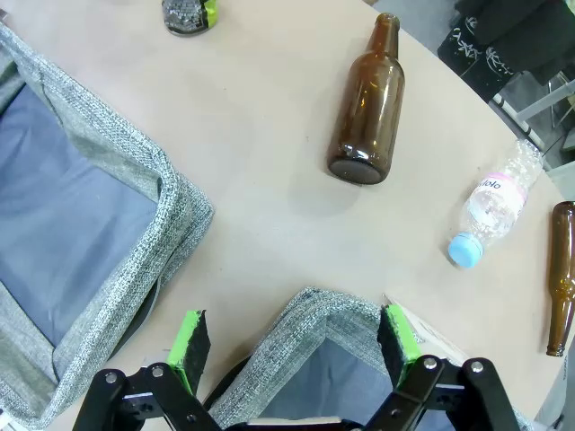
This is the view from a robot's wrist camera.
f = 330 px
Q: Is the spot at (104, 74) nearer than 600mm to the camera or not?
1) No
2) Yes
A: 2
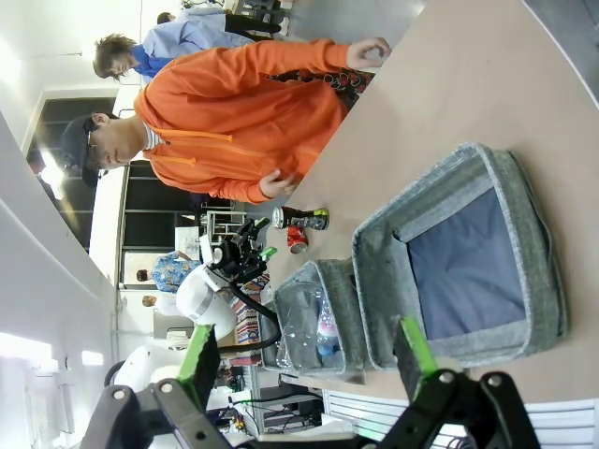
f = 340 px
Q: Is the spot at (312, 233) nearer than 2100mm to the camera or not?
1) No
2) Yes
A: 2
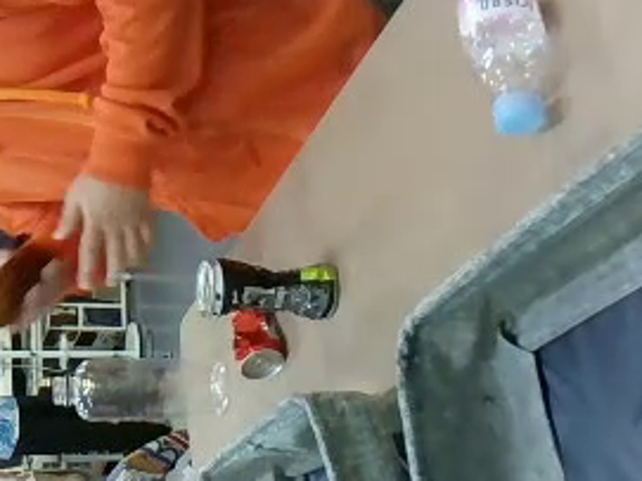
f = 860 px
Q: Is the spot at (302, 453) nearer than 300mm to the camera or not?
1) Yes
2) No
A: 2
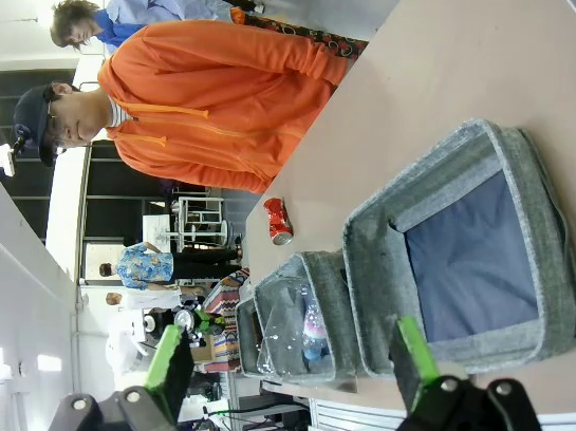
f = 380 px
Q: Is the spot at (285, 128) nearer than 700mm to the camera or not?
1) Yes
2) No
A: 2
